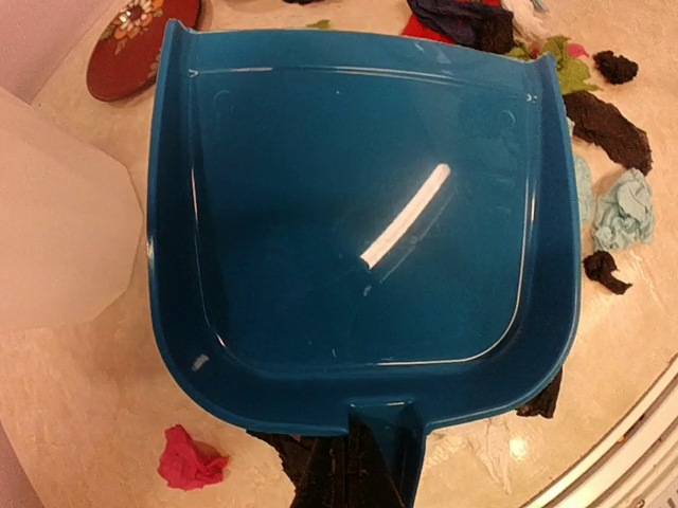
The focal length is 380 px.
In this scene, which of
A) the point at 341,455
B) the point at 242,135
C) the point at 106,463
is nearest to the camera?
the point at 341,455

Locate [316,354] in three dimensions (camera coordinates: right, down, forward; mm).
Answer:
(-7, 28, 104)

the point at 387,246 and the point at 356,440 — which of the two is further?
the point at 387,246

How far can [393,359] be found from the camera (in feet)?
0.348

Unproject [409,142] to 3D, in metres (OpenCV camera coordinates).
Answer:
(0.020, -0.032, 0.103)

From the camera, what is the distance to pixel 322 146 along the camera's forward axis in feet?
0.330

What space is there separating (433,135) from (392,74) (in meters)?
0.022

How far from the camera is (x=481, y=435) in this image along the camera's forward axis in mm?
218

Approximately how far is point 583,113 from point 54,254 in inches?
14.97

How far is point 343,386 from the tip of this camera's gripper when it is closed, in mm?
15

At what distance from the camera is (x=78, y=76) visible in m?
0.357

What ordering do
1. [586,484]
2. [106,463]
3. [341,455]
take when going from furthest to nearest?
[106,463]
[586,484]
[341,455]

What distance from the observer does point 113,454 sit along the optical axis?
28.1cm

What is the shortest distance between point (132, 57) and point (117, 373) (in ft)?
1.060

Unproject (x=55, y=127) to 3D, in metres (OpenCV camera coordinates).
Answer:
(-0.213, -0.096, 0.213)

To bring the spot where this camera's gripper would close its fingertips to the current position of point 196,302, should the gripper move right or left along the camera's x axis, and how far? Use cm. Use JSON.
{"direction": "left", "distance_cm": 4.0}

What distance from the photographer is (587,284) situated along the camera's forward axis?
0.700 feet

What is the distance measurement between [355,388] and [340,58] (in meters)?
0.095

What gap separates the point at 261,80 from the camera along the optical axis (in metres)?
0.098

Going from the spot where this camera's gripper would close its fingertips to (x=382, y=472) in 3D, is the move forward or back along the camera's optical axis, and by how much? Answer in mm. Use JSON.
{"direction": "back", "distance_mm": 24}

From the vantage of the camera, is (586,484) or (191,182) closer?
(191,182)

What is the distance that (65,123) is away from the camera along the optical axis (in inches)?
13.78

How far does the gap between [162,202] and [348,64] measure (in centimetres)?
6.5

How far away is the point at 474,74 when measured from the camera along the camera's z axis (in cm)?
10.4

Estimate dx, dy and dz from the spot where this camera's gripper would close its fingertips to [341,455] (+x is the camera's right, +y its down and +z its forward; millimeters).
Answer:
(-1, -5, -17)

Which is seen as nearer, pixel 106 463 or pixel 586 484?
pixel 586 484

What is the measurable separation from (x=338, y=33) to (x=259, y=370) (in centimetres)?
10.2
